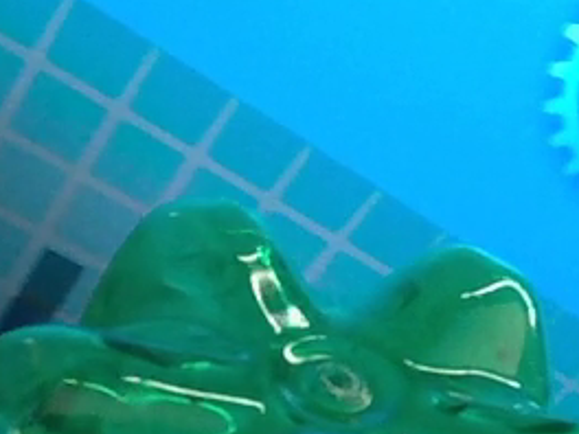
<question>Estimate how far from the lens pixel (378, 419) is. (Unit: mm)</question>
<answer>62 millimeters</answer>
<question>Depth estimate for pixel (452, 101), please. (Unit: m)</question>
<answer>0.360 meters</answer>
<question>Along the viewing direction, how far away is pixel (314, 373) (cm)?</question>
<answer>6.7 centimeters</answer>
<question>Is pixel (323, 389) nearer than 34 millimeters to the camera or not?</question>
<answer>no</answer>
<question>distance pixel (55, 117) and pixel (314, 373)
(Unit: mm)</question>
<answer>308 millimeters</answer>
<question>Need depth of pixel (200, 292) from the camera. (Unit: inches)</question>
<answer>3.2 inches</answer>
